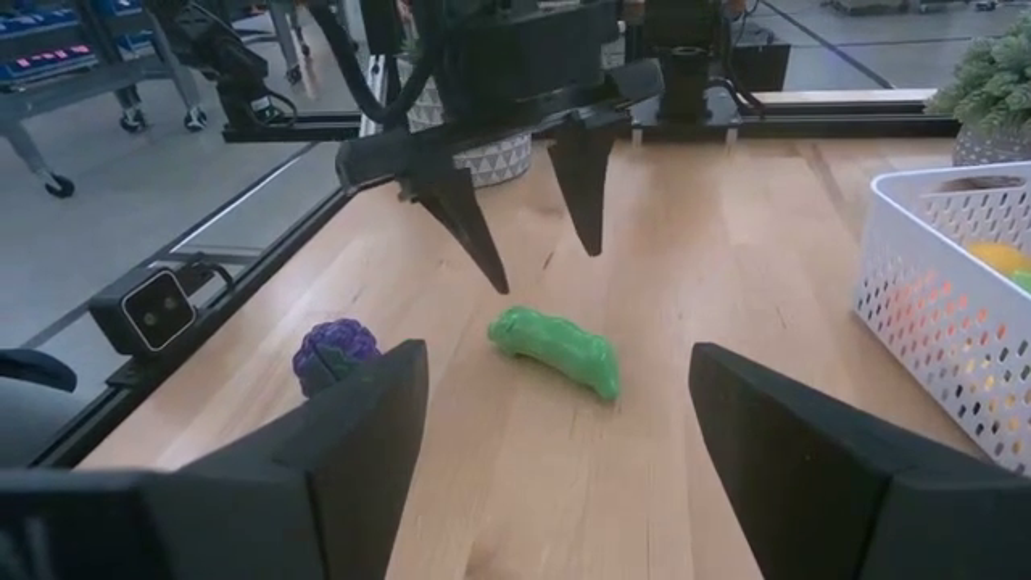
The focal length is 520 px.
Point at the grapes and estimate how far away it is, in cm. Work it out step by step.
Pixel: (335, 353)
Edges: (294, 371), (369, 330)
Size in the image = sqrt((369 - 294)**2 + (371 - 330)**2) = 85 px
Actual size ~ 4.6 cm
Distance from the camera = focal length * actual size / size in the image = 520 * 4.6 / 85 = 28.1 cm
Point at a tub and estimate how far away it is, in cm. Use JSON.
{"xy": [951, 282], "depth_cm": 25.0}
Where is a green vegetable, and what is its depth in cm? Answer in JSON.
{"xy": [554, 350], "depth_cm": 30.6}
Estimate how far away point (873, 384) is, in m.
0.292
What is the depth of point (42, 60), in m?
3.451
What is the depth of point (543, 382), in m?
0.314
